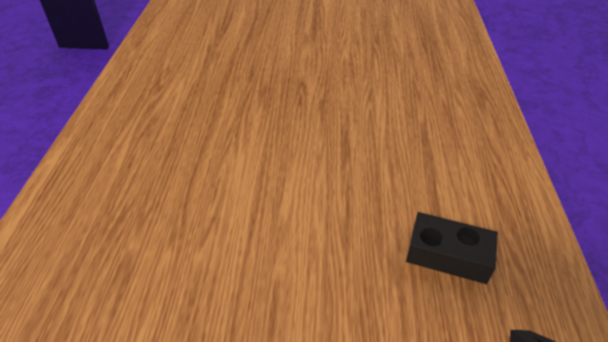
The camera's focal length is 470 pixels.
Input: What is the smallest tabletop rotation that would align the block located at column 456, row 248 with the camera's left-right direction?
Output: 19 degrees
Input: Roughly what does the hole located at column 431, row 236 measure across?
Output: 0.025 m
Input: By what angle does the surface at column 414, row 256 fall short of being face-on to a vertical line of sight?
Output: 90 degrees
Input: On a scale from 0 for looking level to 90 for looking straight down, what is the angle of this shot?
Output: 45 degrees
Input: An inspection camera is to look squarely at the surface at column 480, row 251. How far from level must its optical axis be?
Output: 90 degrees
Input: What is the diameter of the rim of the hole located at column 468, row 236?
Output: 0.025 m
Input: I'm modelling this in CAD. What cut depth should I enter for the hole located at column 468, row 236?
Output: 0.014 m
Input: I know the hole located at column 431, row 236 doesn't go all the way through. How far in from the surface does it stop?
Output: 0.021 m
